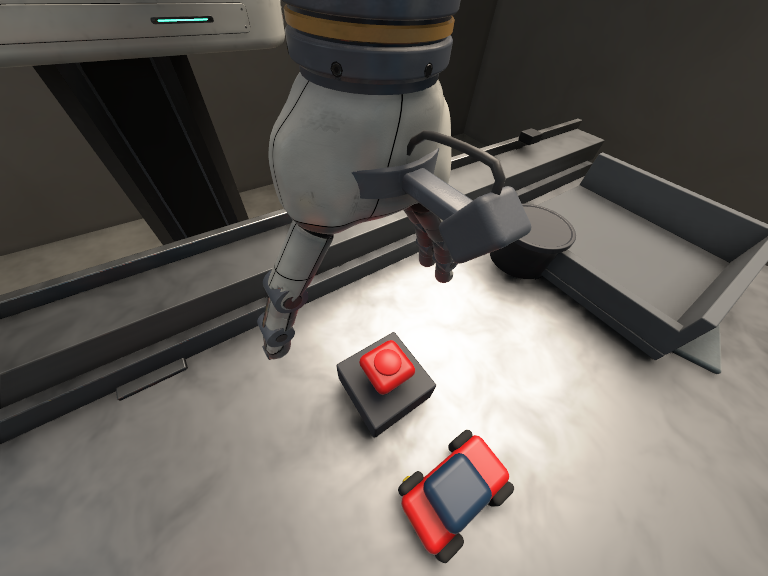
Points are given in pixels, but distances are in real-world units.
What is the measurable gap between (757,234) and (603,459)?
0.47 metres

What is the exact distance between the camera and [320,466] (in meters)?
0.28

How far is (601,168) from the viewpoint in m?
0.58

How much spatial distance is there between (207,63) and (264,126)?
0.37 meters

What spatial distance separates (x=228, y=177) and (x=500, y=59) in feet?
7.58

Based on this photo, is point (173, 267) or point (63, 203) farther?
point (63, 203)

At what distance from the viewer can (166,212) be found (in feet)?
2.67

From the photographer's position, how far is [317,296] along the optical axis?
1.364 feet

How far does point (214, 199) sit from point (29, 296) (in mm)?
660

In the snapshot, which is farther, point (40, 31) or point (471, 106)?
point (471, 106)

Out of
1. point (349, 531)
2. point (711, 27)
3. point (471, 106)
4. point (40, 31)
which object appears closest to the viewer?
point (349, 531)

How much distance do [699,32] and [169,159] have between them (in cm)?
232.6

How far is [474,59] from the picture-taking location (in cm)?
219.4

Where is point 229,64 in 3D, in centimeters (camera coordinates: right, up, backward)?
(-77.1, 111.5, -140.4)

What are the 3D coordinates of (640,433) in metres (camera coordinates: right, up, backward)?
(0.294, -0.167, -0.323)

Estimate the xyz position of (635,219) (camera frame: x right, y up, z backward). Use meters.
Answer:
(0.495, 0.135, -0.554)

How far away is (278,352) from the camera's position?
0.634ft

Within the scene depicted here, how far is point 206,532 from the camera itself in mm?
249

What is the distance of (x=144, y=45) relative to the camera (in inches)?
17.04

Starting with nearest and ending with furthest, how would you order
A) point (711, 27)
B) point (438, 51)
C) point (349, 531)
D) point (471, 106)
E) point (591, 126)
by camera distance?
point (438, 51) < point (349, 531) < point (711, 27) < point (591, 126) < point (471, 106)

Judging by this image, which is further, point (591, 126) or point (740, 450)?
point (591, 126)

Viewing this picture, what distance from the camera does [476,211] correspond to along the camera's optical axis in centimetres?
8.9

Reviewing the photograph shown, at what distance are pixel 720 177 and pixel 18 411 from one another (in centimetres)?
252.7
